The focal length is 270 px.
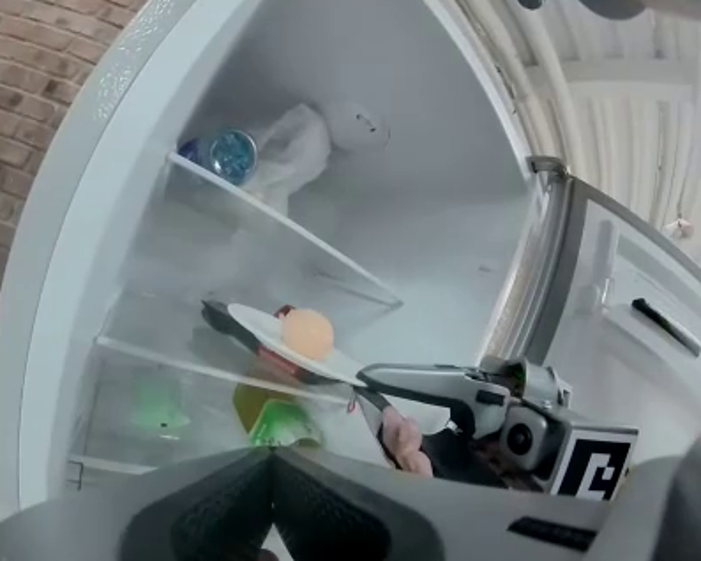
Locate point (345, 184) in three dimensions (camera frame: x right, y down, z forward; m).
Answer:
(-0.006, -0.217, 0.605)

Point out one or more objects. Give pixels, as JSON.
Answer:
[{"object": "plate", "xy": [258, 330]}]

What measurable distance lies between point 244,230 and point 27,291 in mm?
499

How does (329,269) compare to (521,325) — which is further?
(329,269)

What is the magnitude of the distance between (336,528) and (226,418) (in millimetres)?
522

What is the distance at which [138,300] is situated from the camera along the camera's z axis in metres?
0.40

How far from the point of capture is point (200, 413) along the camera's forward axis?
0.44 metres

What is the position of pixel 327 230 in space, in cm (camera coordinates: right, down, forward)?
(-5.4, -12.6, 67.2)

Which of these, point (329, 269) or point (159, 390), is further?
point (329, 269)

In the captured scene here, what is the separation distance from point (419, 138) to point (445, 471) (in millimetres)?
413

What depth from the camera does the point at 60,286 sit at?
0.07 meters

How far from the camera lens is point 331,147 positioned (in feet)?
1.41

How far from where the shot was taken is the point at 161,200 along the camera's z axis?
0.41 m

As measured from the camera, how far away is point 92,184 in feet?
0.26

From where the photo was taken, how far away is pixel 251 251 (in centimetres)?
55.9

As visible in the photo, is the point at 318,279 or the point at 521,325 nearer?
the point at 521,325

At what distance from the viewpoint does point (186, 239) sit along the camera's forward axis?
0.46 meters

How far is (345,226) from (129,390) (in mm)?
599
